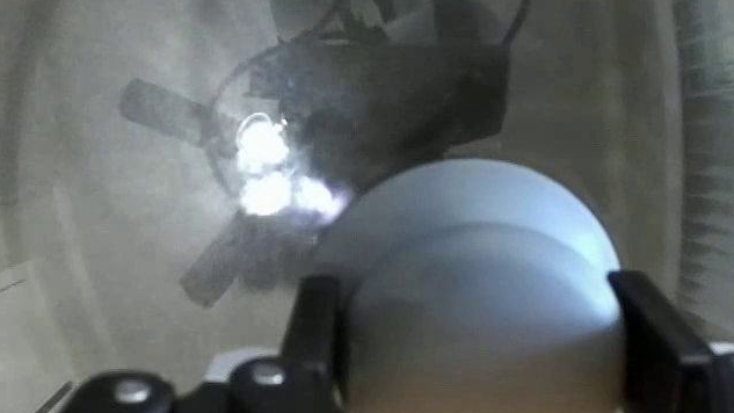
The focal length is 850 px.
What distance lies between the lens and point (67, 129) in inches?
9.88

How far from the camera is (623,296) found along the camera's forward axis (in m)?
0.158

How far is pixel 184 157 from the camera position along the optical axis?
26.4cm

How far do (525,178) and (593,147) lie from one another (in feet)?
0.355

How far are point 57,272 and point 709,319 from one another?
0.204m

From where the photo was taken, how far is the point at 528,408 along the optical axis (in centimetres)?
15.2

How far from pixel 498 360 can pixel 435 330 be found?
0.040ft

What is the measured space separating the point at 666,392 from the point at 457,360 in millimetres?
34

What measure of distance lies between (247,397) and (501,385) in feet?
0.170

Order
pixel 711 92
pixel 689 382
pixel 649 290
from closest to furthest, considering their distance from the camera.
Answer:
pixel 689 382 < pixel 649 290 < pixel 711 92

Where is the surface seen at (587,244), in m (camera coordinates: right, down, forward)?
(0.042, 0.007, 0.166)

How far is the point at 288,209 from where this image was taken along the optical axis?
27.1 centimetres

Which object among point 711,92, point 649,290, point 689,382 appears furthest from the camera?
point 711,92

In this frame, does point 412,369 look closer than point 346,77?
Yes

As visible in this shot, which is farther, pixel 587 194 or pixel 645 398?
pixel 587 194

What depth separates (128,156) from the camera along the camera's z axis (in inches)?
10.24

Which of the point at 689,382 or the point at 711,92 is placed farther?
the point at 711,92

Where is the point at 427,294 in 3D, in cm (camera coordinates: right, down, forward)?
(1.1, 1.6, 15.2)

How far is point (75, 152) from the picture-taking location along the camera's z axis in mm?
254

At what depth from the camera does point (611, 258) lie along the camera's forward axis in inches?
6.67

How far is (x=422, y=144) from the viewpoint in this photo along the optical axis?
270 mm

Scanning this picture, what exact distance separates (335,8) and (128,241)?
0.097m

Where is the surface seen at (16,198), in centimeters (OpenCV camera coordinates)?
(-10.4, -0.2, 24.8)
